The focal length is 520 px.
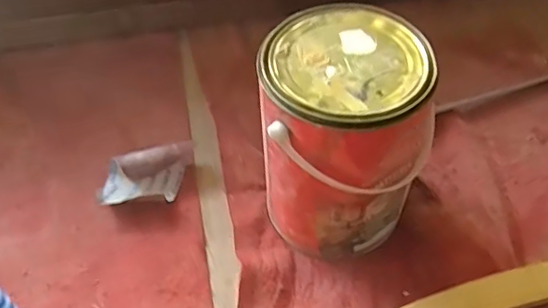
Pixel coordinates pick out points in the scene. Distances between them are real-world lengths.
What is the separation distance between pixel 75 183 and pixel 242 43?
0.40 metres

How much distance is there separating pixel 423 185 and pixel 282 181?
231 mm

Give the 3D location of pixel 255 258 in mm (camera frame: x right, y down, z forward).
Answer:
(-22, 126, 632)

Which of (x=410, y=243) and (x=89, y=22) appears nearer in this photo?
(x=410, y=243)

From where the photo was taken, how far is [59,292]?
614 mm

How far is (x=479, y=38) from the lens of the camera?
878 millimetres

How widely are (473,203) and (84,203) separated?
0.51 meters

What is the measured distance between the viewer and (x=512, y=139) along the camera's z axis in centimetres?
75.8

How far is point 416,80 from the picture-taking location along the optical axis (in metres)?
0.49

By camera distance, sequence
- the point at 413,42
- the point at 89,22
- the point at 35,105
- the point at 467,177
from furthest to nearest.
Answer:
the point at 89,22 > the point at 35,105 > the point at 467,177 > the point at 413,42

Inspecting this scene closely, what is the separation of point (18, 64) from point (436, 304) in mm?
739

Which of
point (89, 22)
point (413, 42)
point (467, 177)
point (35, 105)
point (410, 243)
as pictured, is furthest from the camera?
point (89, 22)

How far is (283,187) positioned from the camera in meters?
0.59

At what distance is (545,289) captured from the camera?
1.868 feet

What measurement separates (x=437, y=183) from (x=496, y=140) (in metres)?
0.13

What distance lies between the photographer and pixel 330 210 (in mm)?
561

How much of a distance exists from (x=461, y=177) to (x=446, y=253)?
0.13 metres

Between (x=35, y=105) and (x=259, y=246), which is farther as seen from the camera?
(x=35, y=105)

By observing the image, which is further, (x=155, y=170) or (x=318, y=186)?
(x=155, y=170)

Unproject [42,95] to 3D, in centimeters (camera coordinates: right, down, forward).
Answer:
(-34.4, -8.7, 78.3)

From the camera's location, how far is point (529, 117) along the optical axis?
780 mm

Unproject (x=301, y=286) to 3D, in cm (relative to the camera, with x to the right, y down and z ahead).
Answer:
(3.2, 15.6, 61.7)

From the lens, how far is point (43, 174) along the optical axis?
2.442 feet
